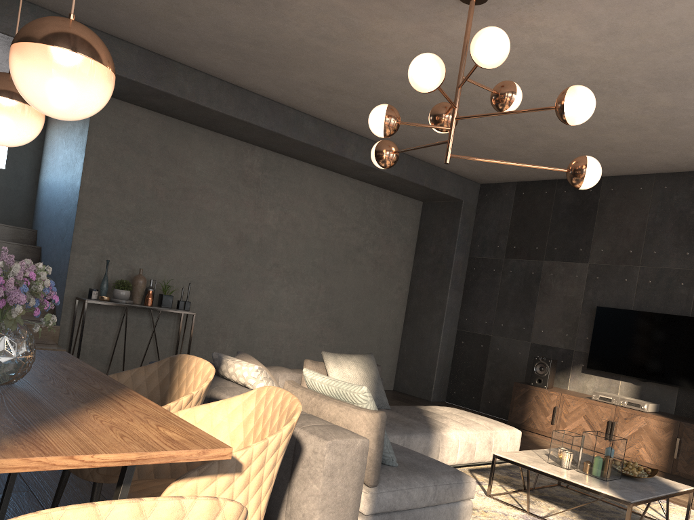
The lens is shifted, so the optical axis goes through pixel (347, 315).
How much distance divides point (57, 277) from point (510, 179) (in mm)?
5482

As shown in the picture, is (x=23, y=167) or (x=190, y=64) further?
(x=23, y=167)

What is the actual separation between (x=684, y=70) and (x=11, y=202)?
6.66m

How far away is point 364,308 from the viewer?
814 centimetres

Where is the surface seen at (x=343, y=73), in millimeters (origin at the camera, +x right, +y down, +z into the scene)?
(-26, -2023, 5013)

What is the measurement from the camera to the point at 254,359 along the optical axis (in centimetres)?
415

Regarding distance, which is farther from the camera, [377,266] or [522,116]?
[377,266]

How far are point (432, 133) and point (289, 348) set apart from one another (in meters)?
3.04

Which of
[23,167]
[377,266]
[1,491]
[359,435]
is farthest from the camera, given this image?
[377,266]

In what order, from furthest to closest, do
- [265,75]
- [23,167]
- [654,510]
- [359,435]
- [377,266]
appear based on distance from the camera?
[377,266] → [23,167] → [265,75] → [654,510] → [359,435]

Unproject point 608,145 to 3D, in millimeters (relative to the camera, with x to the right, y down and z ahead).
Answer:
(2527, -1642, 5790)

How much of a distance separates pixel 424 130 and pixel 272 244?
218 centimetres

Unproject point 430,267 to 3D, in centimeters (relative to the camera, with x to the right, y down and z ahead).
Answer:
(116, -66, 839)

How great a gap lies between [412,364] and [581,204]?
3.06 metres

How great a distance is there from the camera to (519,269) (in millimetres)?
7629

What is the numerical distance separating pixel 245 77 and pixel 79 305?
2.66 meters

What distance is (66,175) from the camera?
6027 millimetres

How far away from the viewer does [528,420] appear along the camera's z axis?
6.72 meters

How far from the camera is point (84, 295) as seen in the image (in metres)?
5.78

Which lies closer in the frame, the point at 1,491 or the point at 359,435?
the point at 359,435

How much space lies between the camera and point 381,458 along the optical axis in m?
2.79

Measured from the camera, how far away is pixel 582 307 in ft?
22.8

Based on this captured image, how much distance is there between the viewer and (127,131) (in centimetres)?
586
